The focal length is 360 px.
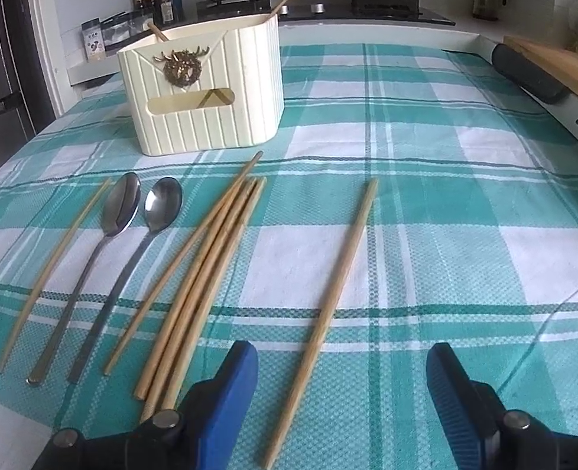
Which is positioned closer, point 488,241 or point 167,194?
point 488,241

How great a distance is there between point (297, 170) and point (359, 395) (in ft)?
0.70

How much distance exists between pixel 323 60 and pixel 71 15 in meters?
0.75

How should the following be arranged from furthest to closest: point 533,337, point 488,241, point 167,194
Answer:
point 167,194, point 488,241, point 533,337

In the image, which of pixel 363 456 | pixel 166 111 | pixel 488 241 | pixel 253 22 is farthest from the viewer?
pixel 253 22

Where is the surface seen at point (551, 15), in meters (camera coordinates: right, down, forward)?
(0.626, -0.570, 0.606)

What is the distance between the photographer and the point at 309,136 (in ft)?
1.24

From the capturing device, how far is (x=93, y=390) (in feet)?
0.57

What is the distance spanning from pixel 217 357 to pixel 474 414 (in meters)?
0.15

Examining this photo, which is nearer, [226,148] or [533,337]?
[533,337]

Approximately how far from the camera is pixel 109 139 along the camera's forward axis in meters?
0.45

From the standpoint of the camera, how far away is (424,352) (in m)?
0.17

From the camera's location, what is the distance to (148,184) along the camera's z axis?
33.8 centimetres

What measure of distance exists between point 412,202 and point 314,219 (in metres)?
0.08

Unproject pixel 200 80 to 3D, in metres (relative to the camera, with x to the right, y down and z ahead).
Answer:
(-0.090, -0.149, 0.326)

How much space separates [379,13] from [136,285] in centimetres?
90.6

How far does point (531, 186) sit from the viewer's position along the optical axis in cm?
27.7

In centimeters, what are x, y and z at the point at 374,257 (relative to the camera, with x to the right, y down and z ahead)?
(5.6, 1.5, 23.3)

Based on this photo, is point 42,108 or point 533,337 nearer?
point 533,337

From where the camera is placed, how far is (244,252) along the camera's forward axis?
0.25 metres

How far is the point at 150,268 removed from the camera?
248 mm

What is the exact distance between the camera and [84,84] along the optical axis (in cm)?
83.2

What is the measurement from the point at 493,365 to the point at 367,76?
49.7 centimetres
